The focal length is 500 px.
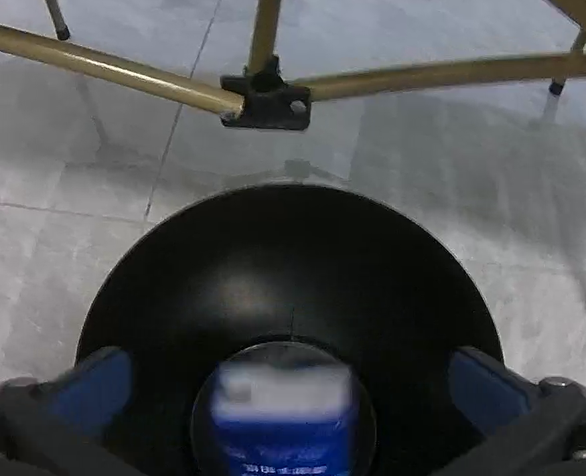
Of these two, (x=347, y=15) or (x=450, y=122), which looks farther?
(x=347, y=15)

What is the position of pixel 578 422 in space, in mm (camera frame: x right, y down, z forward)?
(54, 35, 79)

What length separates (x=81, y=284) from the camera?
21.04 inches

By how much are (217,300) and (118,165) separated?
1.264ft

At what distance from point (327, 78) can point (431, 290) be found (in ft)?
0.433

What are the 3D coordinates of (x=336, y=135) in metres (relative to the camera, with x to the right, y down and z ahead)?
(0.057, -0.134, 0.645)

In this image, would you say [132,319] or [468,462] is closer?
[468,462]

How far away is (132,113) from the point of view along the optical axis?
25.67 inches

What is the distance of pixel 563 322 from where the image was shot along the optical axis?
0.533 meters

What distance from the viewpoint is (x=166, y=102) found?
663 mm

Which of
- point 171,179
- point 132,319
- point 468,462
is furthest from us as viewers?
point 171,179

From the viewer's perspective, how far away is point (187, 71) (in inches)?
27.25

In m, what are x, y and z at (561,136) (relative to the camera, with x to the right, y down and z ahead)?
(0.405, -0.151, 0.667)

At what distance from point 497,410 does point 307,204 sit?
0.194 meters

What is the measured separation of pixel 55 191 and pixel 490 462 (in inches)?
24.79

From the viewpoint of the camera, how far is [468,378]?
0.410 ft

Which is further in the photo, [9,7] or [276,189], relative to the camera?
[9,7]

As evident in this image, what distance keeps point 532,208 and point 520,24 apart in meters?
0.412

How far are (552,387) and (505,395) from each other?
0.048ft

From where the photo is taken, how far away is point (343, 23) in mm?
755

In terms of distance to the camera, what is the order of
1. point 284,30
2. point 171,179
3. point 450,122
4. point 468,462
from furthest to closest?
point 284,30 → point 450,122 → point 171,179 → point 468,462

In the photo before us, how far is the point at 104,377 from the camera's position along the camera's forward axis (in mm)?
118

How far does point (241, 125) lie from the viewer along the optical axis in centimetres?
26.4
